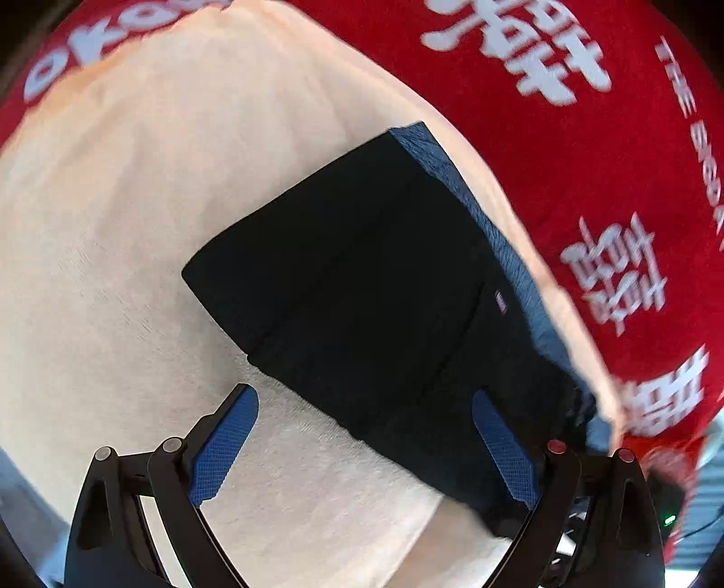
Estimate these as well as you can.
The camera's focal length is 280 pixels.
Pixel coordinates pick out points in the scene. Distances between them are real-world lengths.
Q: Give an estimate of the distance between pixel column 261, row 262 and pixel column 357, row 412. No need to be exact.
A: 0.10 m.
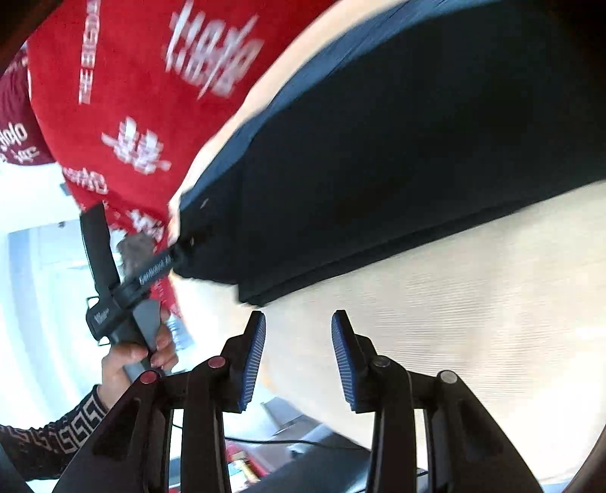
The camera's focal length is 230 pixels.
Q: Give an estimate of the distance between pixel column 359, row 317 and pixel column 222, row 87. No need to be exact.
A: 0.34 m.
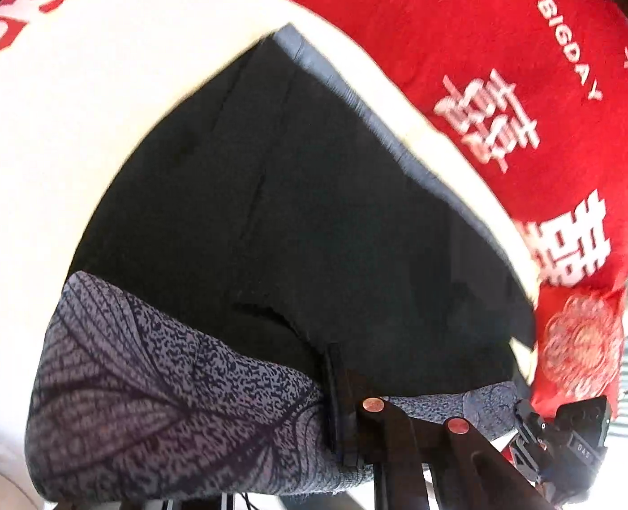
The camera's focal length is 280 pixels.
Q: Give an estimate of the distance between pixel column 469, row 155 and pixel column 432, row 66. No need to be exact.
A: 0.15 m.
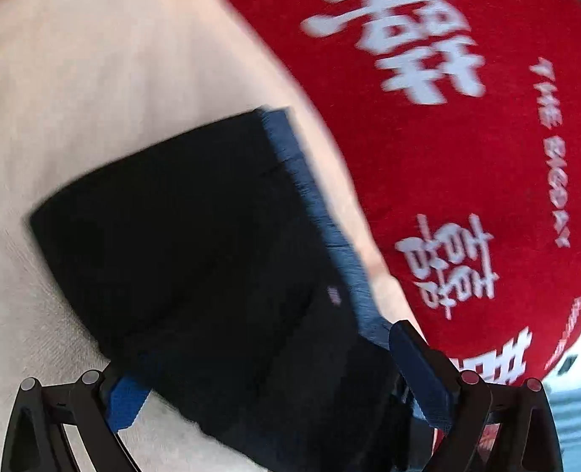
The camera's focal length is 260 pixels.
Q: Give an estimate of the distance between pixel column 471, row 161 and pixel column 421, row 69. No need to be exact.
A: 0.12 m.
